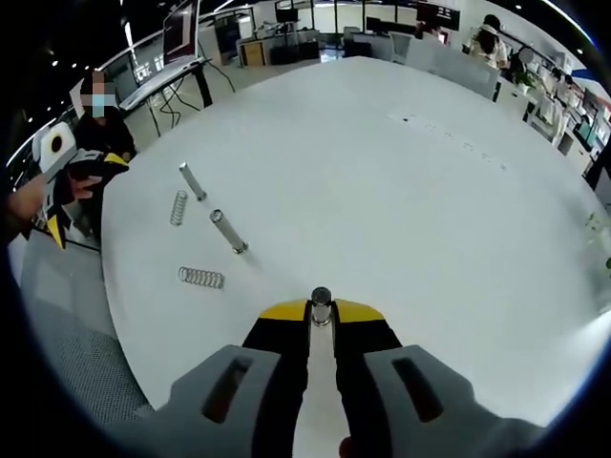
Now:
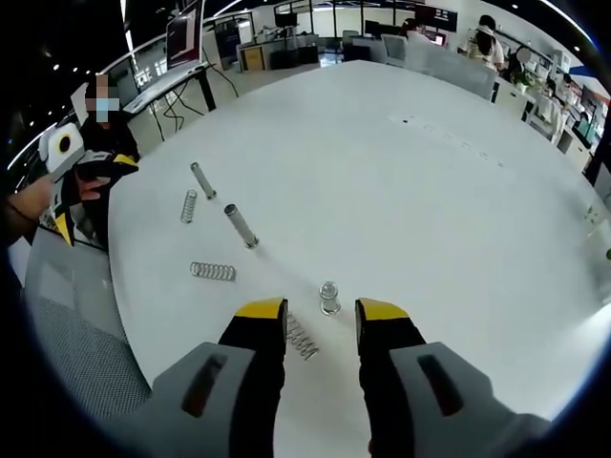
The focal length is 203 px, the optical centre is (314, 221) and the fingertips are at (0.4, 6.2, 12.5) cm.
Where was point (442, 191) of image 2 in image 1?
[443, 193]
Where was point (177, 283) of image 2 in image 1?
[166, 288]
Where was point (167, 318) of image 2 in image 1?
[156, 324]
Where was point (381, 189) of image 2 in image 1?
[380, 190]
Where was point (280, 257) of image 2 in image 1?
[270, 262]
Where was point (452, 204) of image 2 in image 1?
[453, 208]
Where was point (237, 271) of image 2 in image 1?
[225, 278]
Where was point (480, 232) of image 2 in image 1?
[482, 237]
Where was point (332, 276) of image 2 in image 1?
[326, 280]
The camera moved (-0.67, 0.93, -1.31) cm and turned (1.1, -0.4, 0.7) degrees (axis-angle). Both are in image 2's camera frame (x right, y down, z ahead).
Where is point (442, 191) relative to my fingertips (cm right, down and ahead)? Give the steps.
Same point in image 1: (443, 193)
Lens distortion: too large to triangulate
Depth ≈ 25.4 cm
Right of the camera ≈ 18.9 cm
Down from the camera ≈ -4.4 cm
Offset = (right, down, depth) - fingertips = (18.9, -4.4, 25.4) - (0.4, 6.2, 12.5) = (18.5, -10.6, 12.9) cm
Between the fingers? no
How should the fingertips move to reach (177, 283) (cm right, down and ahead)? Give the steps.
Same point in image 1: (166, 288)
Lens distortion: too large to triangulate
Depth ≈ 18.7 cm
Right of the camera ≈ -15.9 cm
Down from the camera ≈ 7.3 cm
Offset = (right, down, depth) - fingertips = (-15.9, 7.3, 18.7) - (0.4, 6.2, 12.5) = (-16.3, 1.1, 6.2) cm
Between the fingers? no
